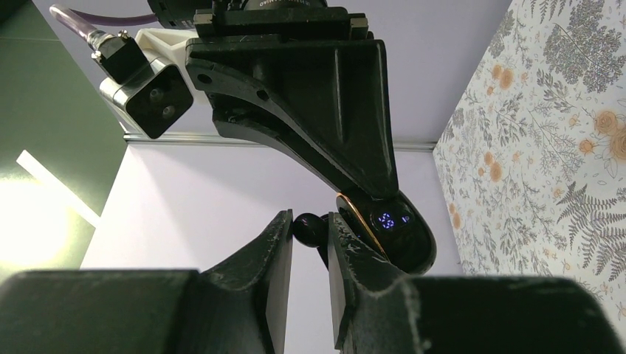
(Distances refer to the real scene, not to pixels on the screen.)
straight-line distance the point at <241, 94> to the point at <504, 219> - 0.613m
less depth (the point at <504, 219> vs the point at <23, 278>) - The point at <23, 278>
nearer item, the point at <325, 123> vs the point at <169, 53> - The point at <325, 123>
